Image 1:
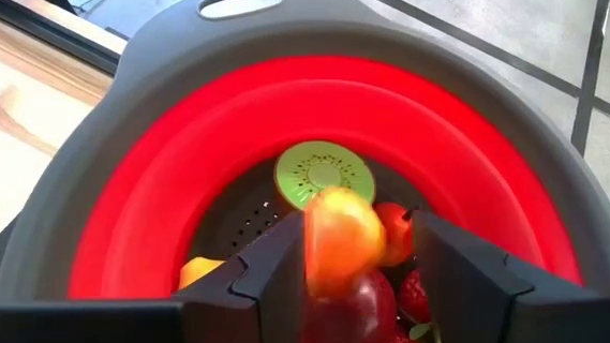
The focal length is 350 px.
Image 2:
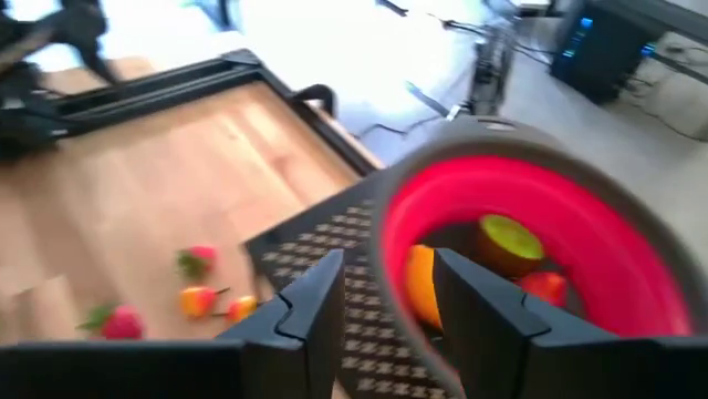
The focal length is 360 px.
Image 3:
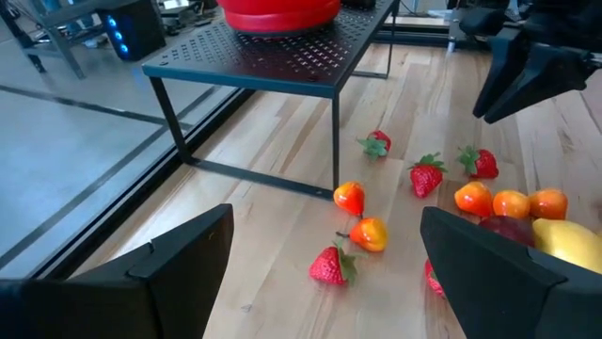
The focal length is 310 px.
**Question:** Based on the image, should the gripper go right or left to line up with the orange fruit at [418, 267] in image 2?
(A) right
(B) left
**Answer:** A

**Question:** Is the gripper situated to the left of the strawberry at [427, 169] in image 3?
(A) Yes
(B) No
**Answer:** A

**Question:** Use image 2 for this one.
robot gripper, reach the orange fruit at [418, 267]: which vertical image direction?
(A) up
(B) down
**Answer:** B

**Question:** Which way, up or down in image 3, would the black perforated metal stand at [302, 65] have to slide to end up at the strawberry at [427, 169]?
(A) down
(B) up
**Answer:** A

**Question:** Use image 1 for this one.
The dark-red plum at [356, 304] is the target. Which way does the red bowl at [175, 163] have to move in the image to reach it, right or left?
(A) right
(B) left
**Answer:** A

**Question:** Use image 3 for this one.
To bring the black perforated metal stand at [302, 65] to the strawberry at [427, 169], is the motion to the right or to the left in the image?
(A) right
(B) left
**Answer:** A

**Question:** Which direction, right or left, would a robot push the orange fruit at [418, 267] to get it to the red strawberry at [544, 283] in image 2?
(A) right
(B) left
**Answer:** A

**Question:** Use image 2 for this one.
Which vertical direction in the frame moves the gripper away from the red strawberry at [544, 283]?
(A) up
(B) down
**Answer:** A

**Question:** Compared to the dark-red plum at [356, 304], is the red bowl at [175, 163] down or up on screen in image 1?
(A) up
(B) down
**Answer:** A

